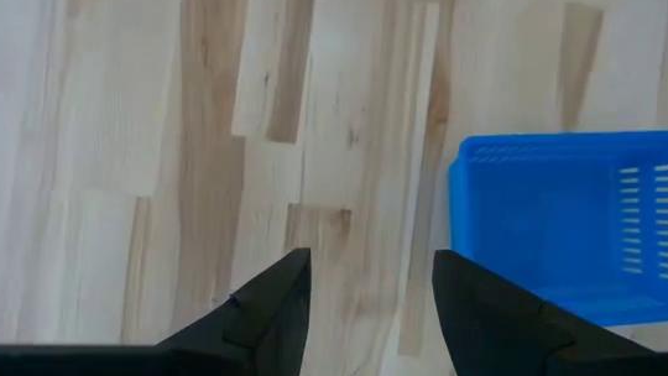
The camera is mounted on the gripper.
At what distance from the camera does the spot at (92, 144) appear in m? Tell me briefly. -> About 0.266 m from the camera.
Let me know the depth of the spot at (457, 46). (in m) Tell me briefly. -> Around 0.288 m.
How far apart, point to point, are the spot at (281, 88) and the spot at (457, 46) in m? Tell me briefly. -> ~0.129 m
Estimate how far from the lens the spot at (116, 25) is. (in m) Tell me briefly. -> 0.269 m.
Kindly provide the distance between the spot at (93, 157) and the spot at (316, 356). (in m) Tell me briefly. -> approx 0.201 m
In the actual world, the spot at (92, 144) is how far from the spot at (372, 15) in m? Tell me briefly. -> Straight line: 0.209 m.
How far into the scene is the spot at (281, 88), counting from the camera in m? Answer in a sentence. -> The camera is 0.277 m from the spot at (281, 88).
